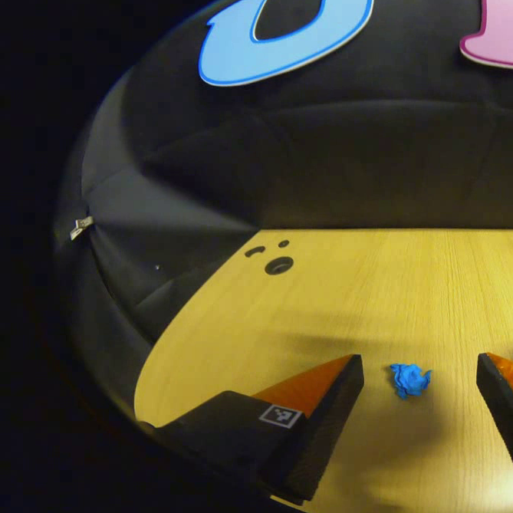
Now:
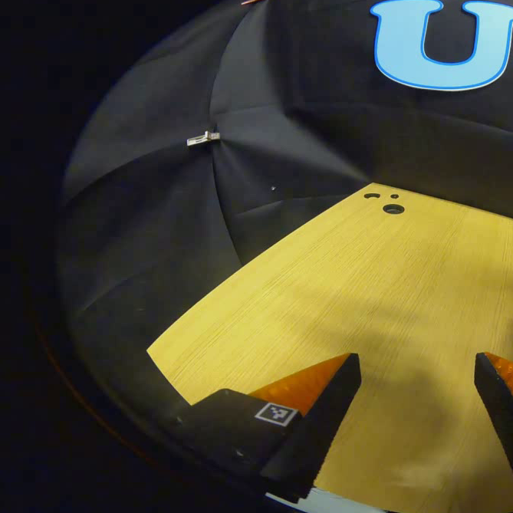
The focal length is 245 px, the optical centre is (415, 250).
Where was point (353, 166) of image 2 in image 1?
[231, 217]
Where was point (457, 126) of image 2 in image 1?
[321, 118]
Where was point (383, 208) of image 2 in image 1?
[267, 266]
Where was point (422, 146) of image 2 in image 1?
[286, 162]
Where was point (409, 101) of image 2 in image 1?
[251, 106]
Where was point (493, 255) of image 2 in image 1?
[436, 304]
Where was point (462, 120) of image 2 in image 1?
[325, 105]
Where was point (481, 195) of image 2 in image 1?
[395, 209]
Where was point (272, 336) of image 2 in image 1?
out of view
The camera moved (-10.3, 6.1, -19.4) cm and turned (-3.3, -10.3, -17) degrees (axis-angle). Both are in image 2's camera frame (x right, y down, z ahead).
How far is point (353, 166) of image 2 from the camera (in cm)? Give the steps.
In image 1: (231, 217)
Lens distortion: too large to triangulate
Estimated depth: about 64.7 cm
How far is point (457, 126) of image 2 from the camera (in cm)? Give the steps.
In image 1: (321, 118)
Lens distortion: too large to triangulate
Estimated depth: about 47.4 cm
